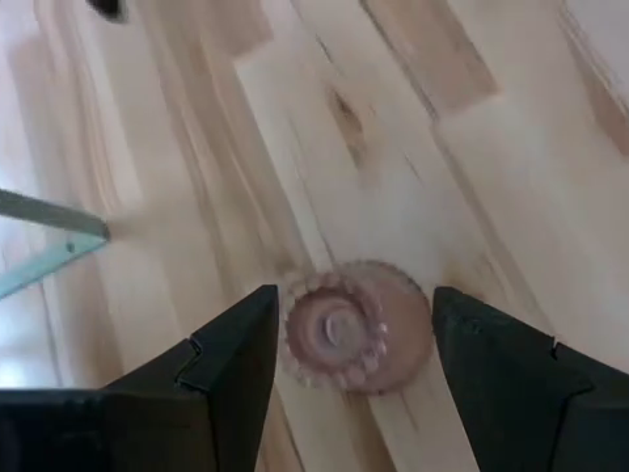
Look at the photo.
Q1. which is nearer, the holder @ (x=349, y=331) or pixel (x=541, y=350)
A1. Pixel (x=541, y=350) is the nearer one.

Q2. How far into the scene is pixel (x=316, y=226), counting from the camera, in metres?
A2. That's 0.244 metres.

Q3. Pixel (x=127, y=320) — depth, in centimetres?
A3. 26.3 centimetres, roughly.

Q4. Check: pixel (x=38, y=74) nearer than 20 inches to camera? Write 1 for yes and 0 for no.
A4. 1

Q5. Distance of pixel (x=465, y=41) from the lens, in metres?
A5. That's 0.243 metres.

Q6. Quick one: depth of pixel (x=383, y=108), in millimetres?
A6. Depth: 248 millimetres.

